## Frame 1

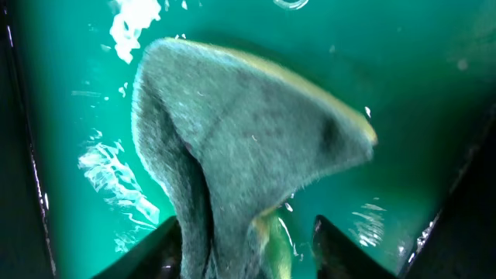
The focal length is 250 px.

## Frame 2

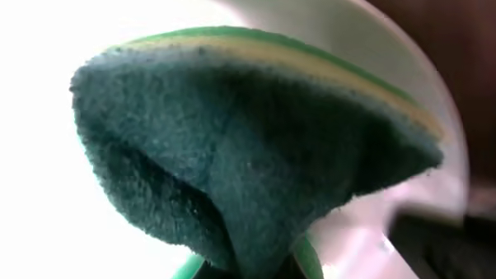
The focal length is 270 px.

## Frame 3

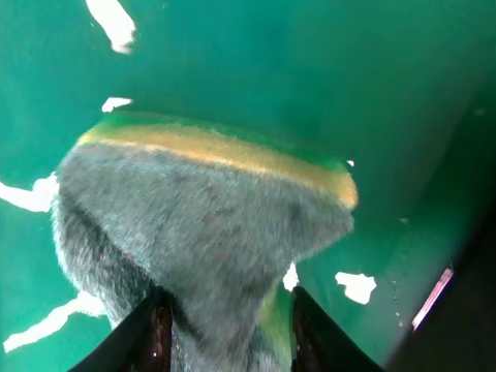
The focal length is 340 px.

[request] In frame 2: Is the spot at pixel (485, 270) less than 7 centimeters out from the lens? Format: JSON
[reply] {"result": false}
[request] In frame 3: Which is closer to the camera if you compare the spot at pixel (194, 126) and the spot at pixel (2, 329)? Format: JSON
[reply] {"result": "spot at pixel (194, 126)"}
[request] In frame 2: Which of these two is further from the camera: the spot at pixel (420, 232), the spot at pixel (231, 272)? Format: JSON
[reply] {"result": "spot at pixel (420, 232)"}
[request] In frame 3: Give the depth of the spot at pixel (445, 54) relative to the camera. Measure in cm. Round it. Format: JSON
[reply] {"result_cm": 8}
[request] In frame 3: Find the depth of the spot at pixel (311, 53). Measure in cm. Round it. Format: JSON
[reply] {"result_cm": 8}
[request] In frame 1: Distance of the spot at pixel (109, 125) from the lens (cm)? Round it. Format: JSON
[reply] {"result_cm": 10}
